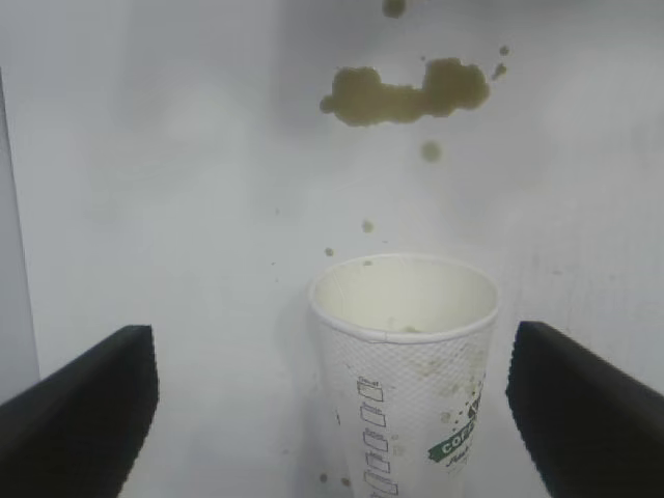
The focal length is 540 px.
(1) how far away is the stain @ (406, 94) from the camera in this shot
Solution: In this image, the depth of the stain @ (406, 94) is roughly 26.5 centimeters.
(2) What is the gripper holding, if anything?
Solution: nothing, its fingers are apart
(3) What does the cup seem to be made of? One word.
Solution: paper
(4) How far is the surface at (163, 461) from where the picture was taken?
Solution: Along the camera's viewing axis, the surface at (163, 461) is 37.8 centimeters out.
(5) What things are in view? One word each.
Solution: cup, spill, surface, gripper
